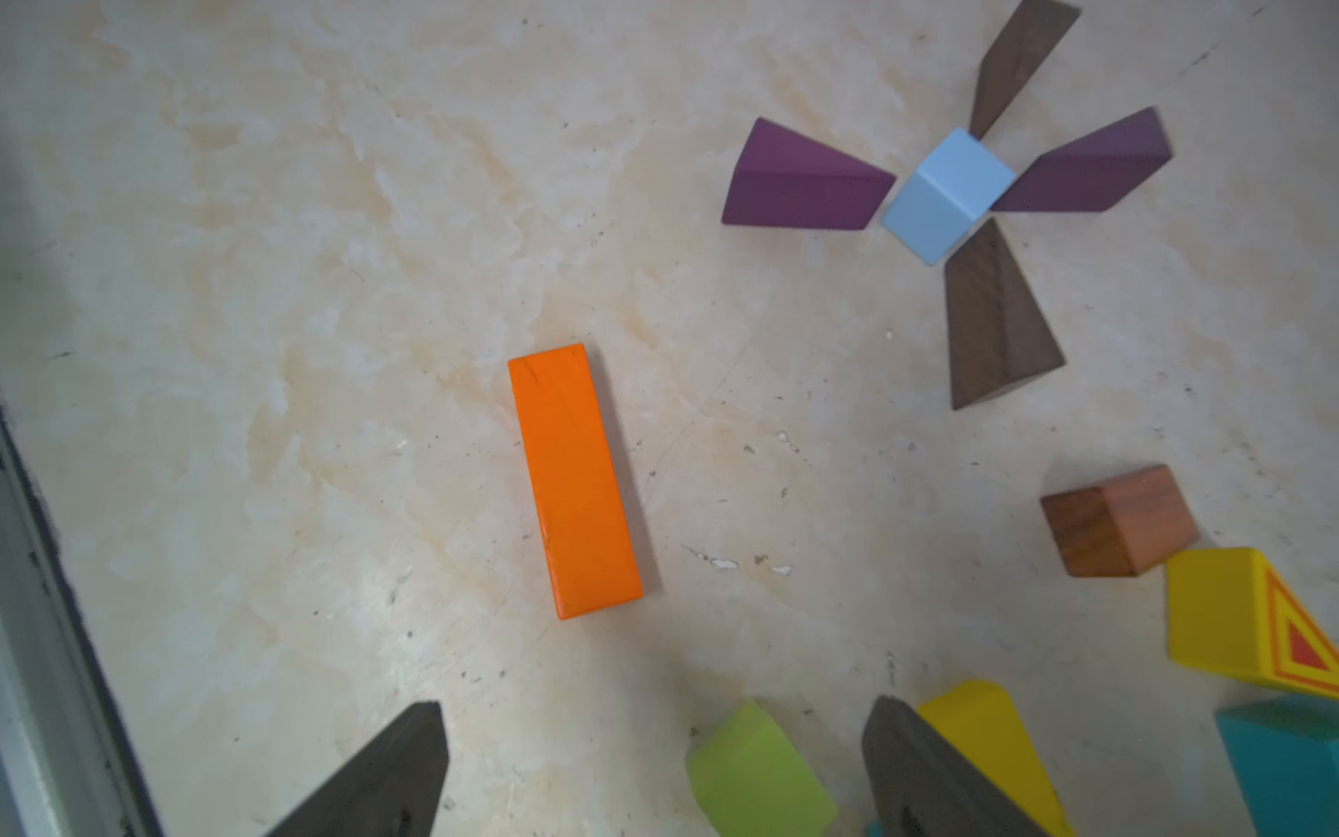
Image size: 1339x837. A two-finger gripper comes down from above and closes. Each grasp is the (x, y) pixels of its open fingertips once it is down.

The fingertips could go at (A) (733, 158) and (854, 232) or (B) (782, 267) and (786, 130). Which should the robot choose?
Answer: B

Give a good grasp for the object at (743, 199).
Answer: [[735, 129], [748, 255]]

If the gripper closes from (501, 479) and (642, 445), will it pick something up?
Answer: Yes

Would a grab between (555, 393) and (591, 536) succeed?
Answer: No

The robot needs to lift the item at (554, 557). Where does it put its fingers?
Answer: [[508, 497], [642, 460]]

